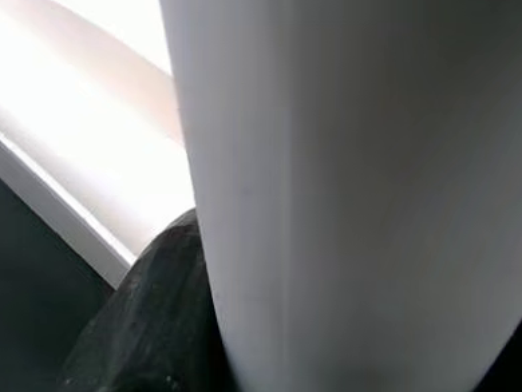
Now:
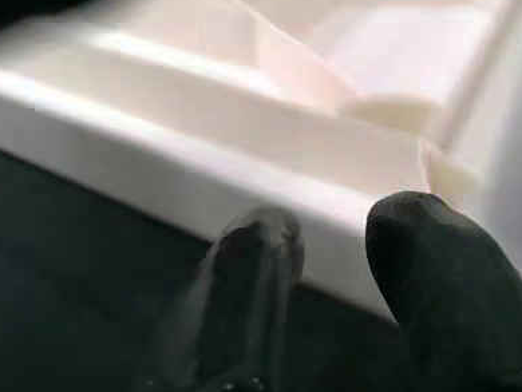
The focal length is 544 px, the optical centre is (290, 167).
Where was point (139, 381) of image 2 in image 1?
on the gripper
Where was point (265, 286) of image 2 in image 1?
on the gripper
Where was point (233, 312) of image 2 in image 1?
on the gripper
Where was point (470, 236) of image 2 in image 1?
on the gripper
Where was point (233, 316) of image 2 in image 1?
on the gripper
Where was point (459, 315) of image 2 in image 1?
on the gripper
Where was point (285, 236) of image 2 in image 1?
on the gripper
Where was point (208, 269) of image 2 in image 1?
on the gripper
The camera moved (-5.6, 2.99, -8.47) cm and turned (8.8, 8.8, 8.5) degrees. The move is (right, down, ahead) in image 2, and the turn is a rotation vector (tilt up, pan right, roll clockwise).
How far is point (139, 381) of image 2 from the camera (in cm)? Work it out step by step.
Same point in image 1: it moves with the camera, so can't triangulate
Depth ≈ 6.1 cm
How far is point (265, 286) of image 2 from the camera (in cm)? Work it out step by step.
Same point in image 1: it moves with the camera, so can't triangulate
Depth ≈ 7.0 cm
